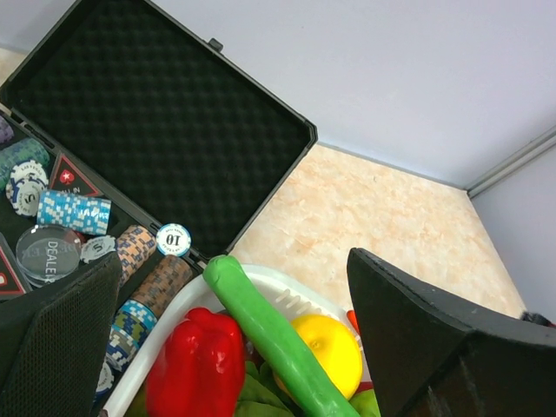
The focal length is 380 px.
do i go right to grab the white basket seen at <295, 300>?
yes
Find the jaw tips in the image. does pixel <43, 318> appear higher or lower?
Pixel <43, 318> is lower in the image.
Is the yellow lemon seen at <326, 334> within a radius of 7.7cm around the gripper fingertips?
no
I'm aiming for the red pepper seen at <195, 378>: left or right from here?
With the gripper as reference, the red pepper seen at <195, 378> sits to the left.
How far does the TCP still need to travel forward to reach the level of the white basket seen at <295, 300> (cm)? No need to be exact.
Along the tool axis, the white basket seen at <295, 300> sits beyond the tool tip by 8cm.
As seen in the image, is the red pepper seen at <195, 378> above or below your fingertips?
The red pepper seen at <195, 378> appears below the fingertips in the image.
